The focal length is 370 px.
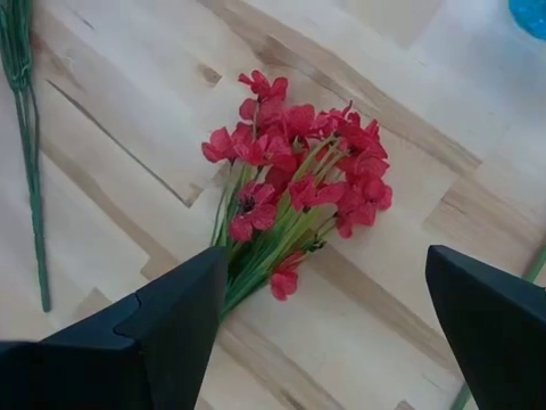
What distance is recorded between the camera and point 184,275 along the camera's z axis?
0.09m

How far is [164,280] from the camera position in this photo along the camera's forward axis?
0.08 m

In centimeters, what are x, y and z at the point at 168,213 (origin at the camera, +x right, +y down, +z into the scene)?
(-7.2, 0.6, 26.6)

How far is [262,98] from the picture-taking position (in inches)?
9.32

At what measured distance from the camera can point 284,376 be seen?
23.3 centimetres

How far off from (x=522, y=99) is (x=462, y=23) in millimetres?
63

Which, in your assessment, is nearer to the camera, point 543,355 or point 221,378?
point 543,355

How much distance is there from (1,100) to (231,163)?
0.698 feet

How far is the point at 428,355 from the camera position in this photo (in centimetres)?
21.3

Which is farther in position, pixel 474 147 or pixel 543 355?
pixel 474 147

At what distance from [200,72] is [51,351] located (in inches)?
10.19

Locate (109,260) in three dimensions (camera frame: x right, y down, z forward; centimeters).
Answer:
(-11.6, 3.9, 27.3)

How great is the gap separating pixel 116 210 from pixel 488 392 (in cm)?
25.8

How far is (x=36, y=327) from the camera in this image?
282 millimetres

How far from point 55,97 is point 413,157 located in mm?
276

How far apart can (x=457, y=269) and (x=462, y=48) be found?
0.20m

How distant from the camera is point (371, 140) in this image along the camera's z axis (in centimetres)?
19.8

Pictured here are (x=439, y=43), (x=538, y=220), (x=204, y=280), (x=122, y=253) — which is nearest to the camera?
(x=204, y=280)

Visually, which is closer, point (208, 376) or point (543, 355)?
point (543, 355)

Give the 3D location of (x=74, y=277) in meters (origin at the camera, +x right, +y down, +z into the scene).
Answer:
(-0.143, 0.052, 0.279)

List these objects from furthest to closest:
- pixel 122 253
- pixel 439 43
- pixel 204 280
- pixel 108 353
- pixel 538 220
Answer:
1. pixel 122 253
2. pixel 439 43
3. pixel 538 220
4. pixel 204 280
5. pixel 108 353

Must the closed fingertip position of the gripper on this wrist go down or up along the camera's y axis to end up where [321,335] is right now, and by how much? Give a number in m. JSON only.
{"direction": "down", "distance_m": 0.064}

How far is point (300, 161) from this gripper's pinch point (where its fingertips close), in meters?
0.11

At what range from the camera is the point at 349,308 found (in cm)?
22.8

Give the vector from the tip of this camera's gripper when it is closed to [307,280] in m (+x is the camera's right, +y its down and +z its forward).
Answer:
(0.004, 0.031, 0.128)

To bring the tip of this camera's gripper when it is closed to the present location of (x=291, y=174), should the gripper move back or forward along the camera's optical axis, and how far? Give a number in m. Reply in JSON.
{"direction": "forward", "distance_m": 0.102}

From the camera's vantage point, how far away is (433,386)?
0.21m
